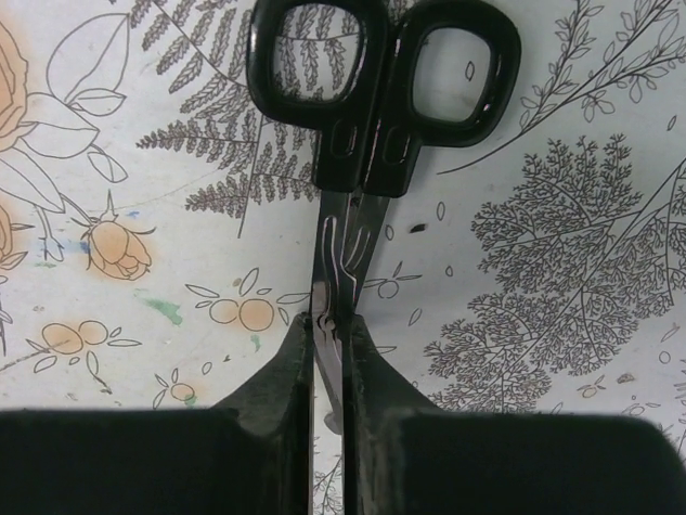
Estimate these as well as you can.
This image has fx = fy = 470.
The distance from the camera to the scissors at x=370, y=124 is 4 in.
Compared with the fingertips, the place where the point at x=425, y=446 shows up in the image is lower.
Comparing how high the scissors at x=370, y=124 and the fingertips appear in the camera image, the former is higher.
